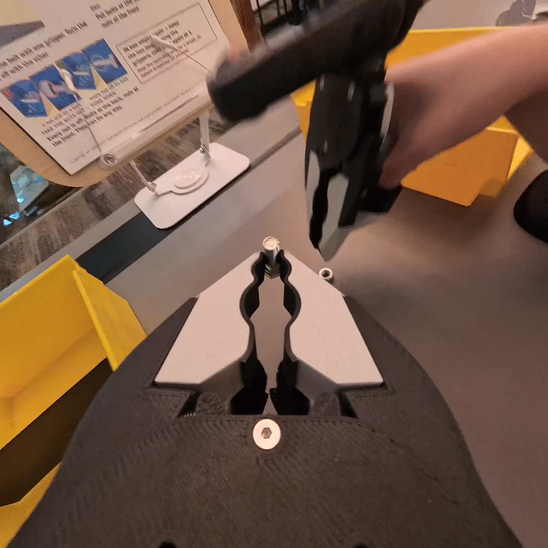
Q1. Report the depth difference of the spot at (x=113, y=171) with respect to the spot at (x=443, y=370).
A1. Depth difference is 10.2cm.

Q2. In this photo, does the spot at (x=463, y=34) lie less than 16cm from the point the shot was taken from? Return a boolean.
A2. false

Q3. Of the spot at (x=427, y=314) and the spot at (x=429, y=389), which one is farther from the camera?
A3. The spot at (x=427, y=314), I'd say.

Q4. Which one's nearer, the spot at (x=345, y=93) or the spot at (x=128, y=269)?
A4. The spot at (x=345, y=93).

Q5. Please compute the straight-line distance between the spot at (x=113, y=171) and the spot at (x=345, y=93).
A5. About 31.6cm apart.

Q6. Please determine how far apart the spot at (x=429, y=389) and the spot at (x=128, y=269) are.
A6. The distance is about 43.5cm.

Q7. How long would a straight line from the spot at (x=463, y=34) to the spot at (x=443, y=370) be?
A7. Roughly 45.1cm in a straight line.

